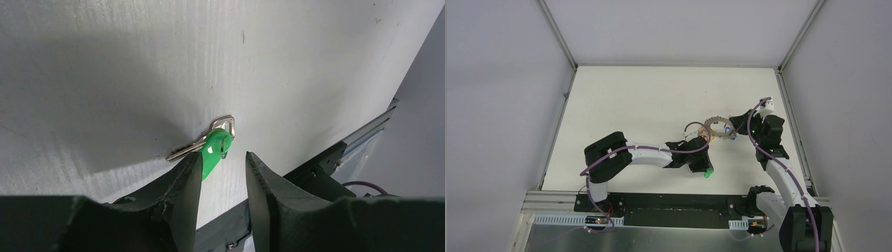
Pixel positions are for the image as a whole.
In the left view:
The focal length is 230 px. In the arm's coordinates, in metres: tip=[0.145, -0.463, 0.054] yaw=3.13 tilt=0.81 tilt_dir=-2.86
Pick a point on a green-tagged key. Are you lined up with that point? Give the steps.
Green-tagged key: at (215, 147)
Going straight down, the gripper lands at: (210, 146)
Gap right in the image ≈ 0.004 m
Gap up in the image ≈ -0.003 m
Image right, in the arm's axes = (cos(yaw), sin(yaw)) = (cos(3.13), sin(3.13)) = (-1.000, 0.012)
Image up, in the arm's axes = (-sin(yaw), cos(yaw)) = (-0.012, -1.000)
Move = gap right × image right + gap up × image up = 0.004 × (-1.000, 0.012) + (-0.003) × (-0.012, -1.000) = (-0.004, 0.003) m
Target = tip + move = (0.145, -0.463) + (-0.004, 0.003) = (0.141, -0.460) m
Distance to move = √((-0.004)² + 0.003²) = 0.005 m
Lined up (within 0.02 m)? 0.005 < 0.02, so yes
